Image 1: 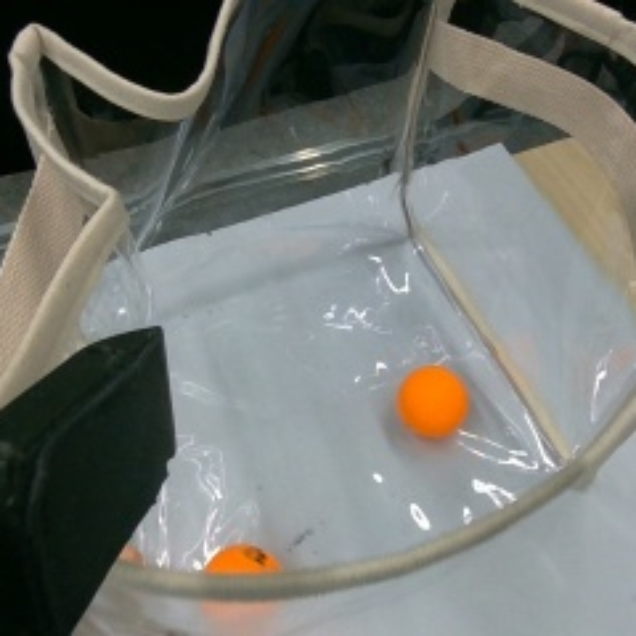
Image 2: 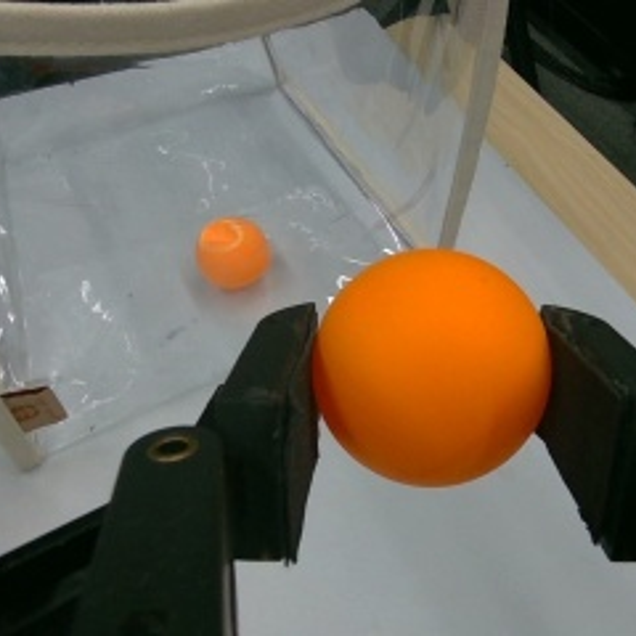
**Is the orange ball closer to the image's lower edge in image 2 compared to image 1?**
no

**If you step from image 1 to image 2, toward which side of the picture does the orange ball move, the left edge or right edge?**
left edge

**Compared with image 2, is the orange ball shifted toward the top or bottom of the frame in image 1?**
bottom

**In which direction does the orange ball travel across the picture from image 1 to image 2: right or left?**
left

